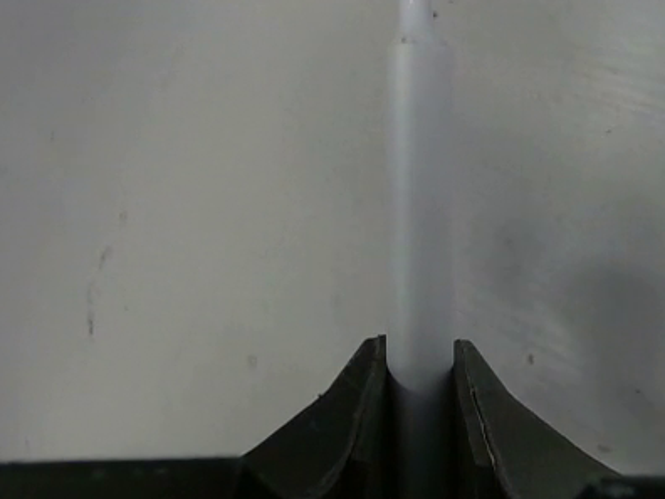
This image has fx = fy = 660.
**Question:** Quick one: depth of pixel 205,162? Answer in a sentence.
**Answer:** It's roughly 27.1 cm from the lens.

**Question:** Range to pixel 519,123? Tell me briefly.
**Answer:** Somewhere near 19.5 cm.

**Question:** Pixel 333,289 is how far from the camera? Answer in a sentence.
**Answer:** I'd estimate 23.6 cm.

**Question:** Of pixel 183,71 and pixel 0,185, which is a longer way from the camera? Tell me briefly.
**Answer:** pixel 0,185

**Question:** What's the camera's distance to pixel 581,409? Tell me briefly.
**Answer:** Depth: 18.5 cm.

